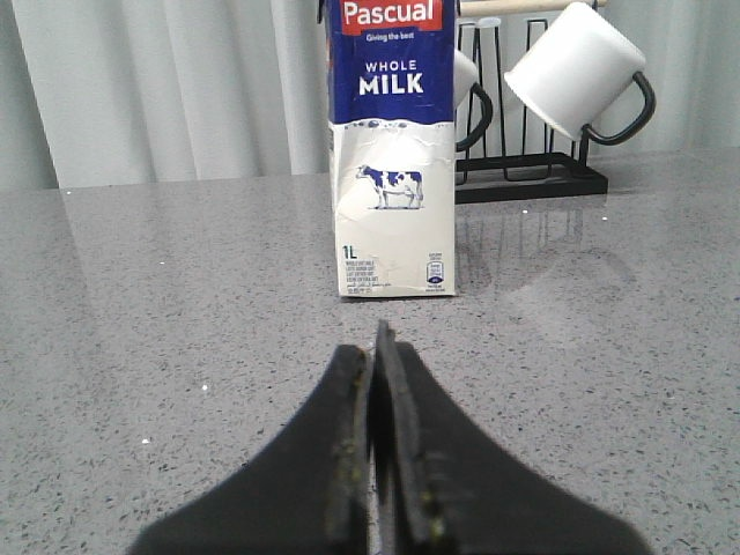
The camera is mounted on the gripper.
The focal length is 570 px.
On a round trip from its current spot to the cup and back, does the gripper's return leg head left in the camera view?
yes

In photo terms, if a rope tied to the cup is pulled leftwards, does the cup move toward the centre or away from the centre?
toward the centre

